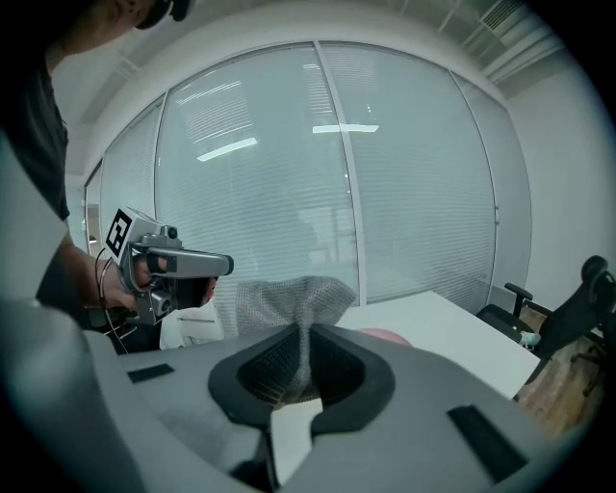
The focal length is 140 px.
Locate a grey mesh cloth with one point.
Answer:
[290,301]

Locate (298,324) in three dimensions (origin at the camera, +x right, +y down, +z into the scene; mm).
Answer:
(-7, 58, 103)

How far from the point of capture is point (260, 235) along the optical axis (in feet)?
2.00

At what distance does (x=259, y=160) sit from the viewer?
557 mm

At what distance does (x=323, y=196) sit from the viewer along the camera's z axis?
0.58 m

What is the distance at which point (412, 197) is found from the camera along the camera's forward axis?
56.2 centimetres

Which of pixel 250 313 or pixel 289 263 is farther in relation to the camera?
pixel 289 263

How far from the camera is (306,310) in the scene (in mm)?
104

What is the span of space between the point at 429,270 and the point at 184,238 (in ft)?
4.14

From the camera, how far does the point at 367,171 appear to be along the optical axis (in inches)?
21.85

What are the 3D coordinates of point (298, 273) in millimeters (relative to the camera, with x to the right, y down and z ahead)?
(-42, 116, 633)

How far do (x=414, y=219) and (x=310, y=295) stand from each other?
0.69 meters

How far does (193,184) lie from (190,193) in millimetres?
47

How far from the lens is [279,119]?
523 mm

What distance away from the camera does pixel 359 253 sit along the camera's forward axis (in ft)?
1.97

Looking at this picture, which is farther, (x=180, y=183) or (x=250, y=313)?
(x=180, y=183)

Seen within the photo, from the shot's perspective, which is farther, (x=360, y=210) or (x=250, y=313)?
(x=360, y=210)

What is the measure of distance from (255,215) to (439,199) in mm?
876
